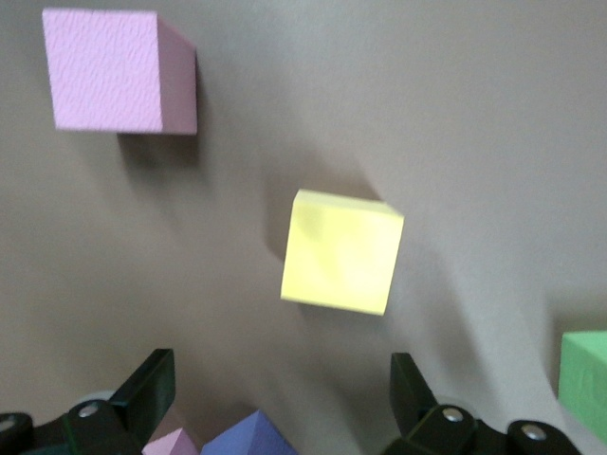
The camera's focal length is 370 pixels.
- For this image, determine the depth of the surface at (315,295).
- The distance from the camera to the surface at (315,295) is 219 millimeters.
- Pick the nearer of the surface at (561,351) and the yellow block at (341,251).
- Measured from the camera, the closer of the surface at (561,351) and the yellow block at (341,251) is the yellow block at (341,251).
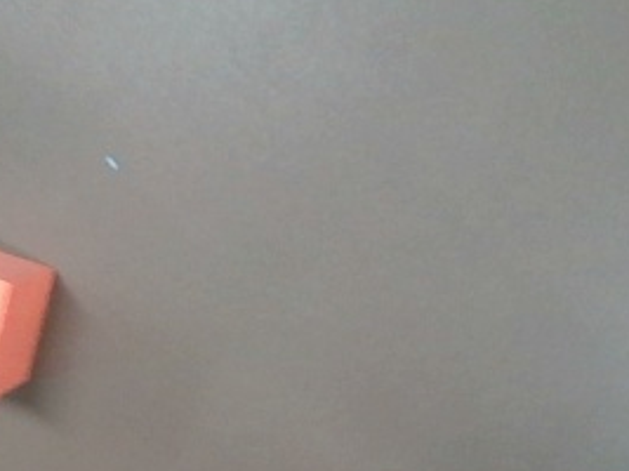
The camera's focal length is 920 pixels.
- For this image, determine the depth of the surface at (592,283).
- The distance from the camera to the surface at (592,283) is 428 millimeters.
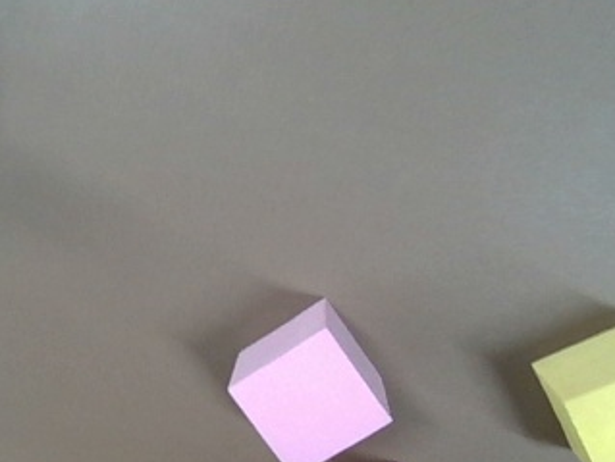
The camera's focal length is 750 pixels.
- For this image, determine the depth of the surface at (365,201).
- The distance from the camera to the surface at (365,201) is 422 millimeters.
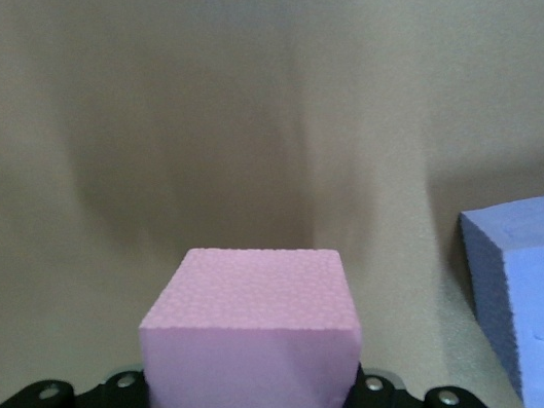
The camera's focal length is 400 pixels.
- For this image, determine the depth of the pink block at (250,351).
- The distance from the camera to the pink block at (250,351) is 105 millimeters.
